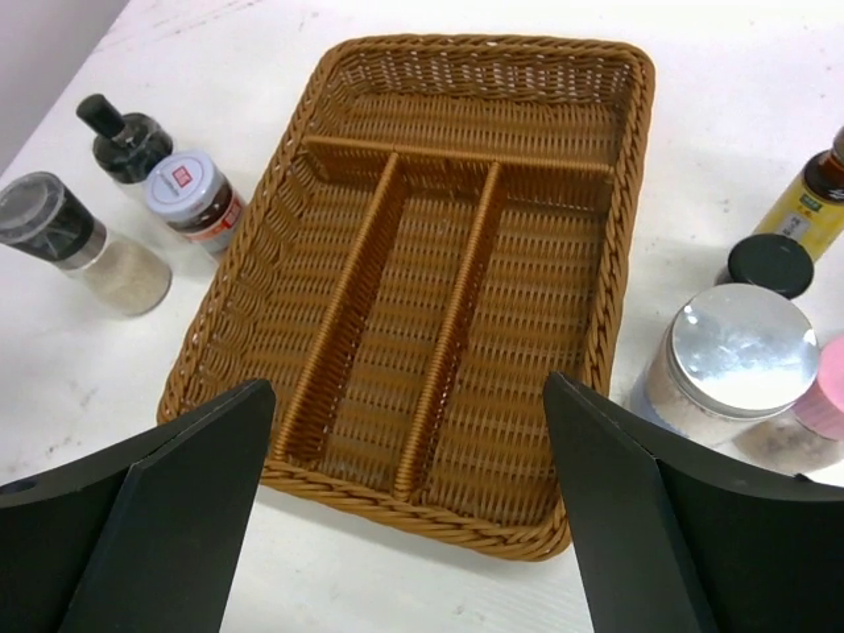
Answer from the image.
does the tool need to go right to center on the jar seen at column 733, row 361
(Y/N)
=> Y
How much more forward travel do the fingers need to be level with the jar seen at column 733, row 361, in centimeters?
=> 4.2 cm
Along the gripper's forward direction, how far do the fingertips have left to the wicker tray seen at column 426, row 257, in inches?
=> 9.2 in
